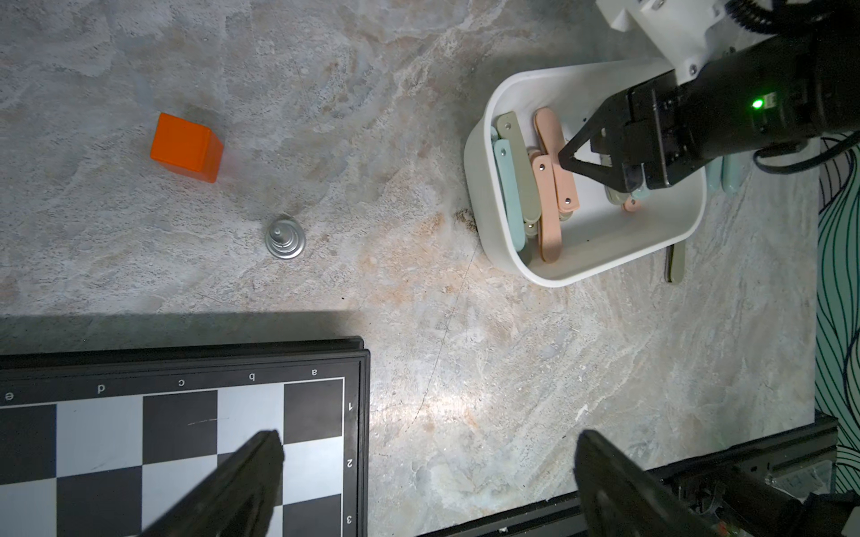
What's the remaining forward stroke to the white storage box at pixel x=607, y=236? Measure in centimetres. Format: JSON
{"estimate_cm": 25.9}
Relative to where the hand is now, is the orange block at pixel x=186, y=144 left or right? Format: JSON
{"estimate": "left"}
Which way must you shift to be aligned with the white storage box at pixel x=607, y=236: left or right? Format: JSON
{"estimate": "right"}
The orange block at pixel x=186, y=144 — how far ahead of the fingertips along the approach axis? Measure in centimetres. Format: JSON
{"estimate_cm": 14.7}
